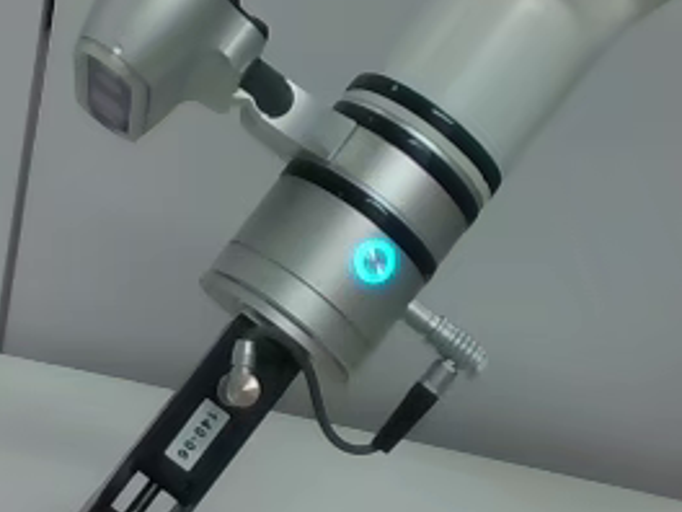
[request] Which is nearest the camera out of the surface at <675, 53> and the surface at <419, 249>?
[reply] The surface at <419, 249>.
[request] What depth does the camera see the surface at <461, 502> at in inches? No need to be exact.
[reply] 28 in.
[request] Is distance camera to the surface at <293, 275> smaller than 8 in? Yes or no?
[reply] No.
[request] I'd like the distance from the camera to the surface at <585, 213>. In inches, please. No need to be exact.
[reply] 29 in.
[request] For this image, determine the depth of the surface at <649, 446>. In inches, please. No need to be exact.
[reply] 31 in.
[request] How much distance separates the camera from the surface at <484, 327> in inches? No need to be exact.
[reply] 30 in.
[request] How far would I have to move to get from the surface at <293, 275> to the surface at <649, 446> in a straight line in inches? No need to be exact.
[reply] 15 in.
